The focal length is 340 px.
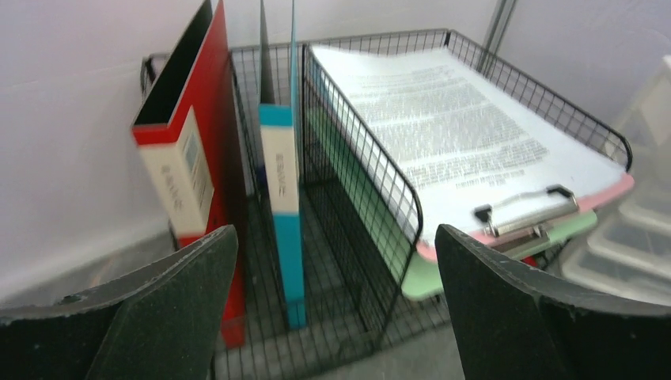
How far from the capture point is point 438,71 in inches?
17.68

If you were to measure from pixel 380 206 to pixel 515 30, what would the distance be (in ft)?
2.078

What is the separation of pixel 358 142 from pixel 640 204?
0.338m

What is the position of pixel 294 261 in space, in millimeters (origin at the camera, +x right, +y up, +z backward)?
(-43, -66, -319)

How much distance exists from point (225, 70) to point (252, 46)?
11.4cm

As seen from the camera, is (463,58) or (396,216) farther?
(463,58)

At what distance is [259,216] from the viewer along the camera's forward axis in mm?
543

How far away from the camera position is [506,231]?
26.9 centimetres

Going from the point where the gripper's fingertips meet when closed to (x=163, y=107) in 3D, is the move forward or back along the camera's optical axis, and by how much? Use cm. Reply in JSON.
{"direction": "forward", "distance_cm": 6.8}

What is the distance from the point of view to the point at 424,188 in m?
0.293

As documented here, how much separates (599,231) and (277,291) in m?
0.426

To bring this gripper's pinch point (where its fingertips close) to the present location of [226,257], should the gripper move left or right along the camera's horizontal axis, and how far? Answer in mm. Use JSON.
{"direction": "left", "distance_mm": 42}

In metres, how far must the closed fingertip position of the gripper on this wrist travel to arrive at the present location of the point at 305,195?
0.436

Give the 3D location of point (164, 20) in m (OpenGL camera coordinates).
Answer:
(-0.200, 0.193, -0.383)

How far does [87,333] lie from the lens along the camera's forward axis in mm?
60

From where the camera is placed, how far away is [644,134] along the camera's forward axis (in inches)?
16.48

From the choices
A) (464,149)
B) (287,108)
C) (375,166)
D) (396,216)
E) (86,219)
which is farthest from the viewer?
(86,219)

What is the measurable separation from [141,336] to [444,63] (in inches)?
18.79

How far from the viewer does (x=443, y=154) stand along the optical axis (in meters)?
0.331

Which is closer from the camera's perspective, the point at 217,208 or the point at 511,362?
the point at 511,362

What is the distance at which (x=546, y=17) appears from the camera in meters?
0.657

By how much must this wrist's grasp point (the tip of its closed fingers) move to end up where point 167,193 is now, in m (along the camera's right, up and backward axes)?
(-0.109, 0.017, -0.067)

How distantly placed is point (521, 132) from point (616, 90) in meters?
0.415

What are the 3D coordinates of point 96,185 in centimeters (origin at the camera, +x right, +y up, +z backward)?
(-32.2, 0.7, -44.6)

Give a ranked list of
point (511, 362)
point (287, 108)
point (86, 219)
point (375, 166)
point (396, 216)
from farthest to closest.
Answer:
point (86, 219) > point (375, 166) > point (396, 216) > point (287, 108) > point (511, 362)

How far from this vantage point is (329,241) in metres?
0.515
